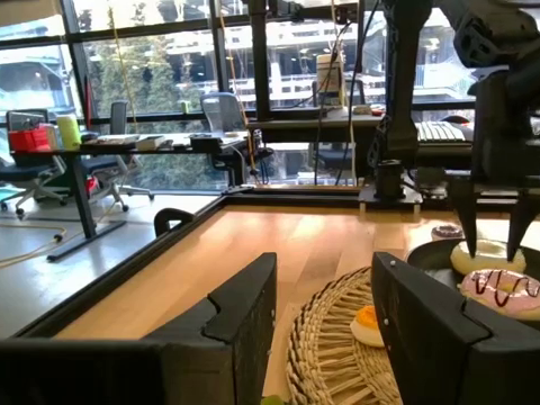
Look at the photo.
> What advance is still needed to bring the fingertips level with the pale-iced donut located at <505, 290>? Use a full sentence.
Projected onto the approach axis, the distance from the fingertips to the pale-iced donut located at <505, 290> comes to 23.1 cm.
> Find how much the pale-iced donut located at <505, 290> is above or below the end effector axis, per the wrist camera. Use a full sentence.
In the wrist camera image, the vertical offset of the pale-iced donut located at <505, 290> from the gripper's pointing line is 15.7 cm down.
> Tell me whether the pale-iced donut located at <505, 290> is left or right of the end effector. Use a full sentence.
To center on the pale-iced donut located at <505, 290>, the arm must translate right.
